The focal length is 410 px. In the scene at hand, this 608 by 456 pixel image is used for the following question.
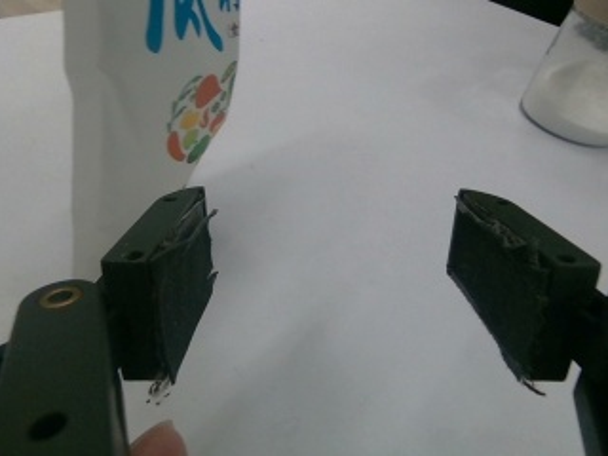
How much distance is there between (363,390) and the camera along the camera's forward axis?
5.91 inches

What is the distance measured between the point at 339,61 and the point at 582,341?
316mm

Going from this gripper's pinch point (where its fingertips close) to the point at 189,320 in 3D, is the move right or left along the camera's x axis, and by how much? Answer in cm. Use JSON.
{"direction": "left", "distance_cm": 3.5}

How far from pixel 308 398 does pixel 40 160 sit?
0.598 feet

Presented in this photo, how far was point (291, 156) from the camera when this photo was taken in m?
0.244

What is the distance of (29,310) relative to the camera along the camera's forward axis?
69 millimetres

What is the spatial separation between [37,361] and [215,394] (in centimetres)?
9.2

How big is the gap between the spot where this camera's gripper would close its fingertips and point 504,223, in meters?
0.041

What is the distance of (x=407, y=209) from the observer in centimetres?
22.4

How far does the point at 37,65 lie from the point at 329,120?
0.203 metres

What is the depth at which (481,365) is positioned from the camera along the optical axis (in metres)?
0.164

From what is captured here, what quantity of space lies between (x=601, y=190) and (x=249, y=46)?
28.1cm

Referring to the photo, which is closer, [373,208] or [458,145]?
[373,208]

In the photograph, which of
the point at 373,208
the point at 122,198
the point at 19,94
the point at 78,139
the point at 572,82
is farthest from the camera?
the point at 572,82

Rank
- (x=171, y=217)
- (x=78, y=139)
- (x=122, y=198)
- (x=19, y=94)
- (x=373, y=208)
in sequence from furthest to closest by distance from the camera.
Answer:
(x=19, y=94), (x=373, y=208), (x=122, y=198), (x=78, y=139), (x=171, y=217)

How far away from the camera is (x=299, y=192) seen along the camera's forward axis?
0.222 metres

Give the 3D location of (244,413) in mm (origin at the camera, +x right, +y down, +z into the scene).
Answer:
(-20, 63, 139)

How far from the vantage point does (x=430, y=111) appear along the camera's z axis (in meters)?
0.306

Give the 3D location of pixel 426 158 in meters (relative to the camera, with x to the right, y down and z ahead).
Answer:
(0.078, -0.044, 0.261)

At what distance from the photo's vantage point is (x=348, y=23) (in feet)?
1.347

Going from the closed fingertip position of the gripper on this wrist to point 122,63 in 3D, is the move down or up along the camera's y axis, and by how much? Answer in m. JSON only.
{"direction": "up", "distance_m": 0.046}

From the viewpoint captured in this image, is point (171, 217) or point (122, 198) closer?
point (171, 217)

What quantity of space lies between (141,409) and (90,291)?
79 millimetres

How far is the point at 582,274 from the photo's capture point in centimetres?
7.1

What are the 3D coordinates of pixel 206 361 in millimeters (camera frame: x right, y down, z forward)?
(-36, 49, 150)

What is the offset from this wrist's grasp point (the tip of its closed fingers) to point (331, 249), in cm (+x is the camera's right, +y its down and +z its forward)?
(0.3, 0.8, 8.5)

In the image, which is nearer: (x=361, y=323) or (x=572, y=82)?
(x=361, y=323)
